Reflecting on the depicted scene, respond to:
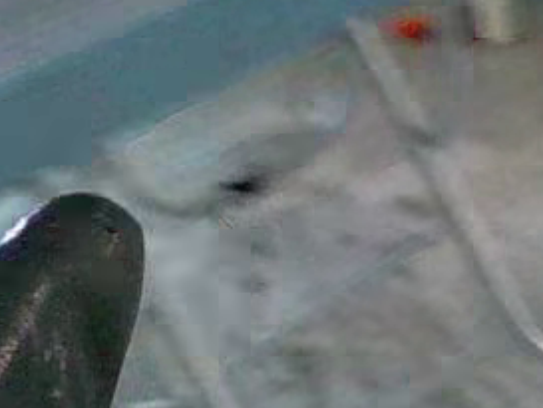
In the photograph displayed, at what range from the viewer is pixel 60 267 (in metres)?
0.079

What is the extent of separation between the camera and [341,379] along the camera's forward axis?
104.6 centimetres

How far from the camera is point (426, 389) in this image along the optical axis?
98.3 cm

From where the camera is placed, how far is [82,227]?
0.291 ft

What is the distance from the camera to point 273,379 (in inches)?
42.80

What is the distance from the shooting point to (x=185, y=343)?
0.791 metres
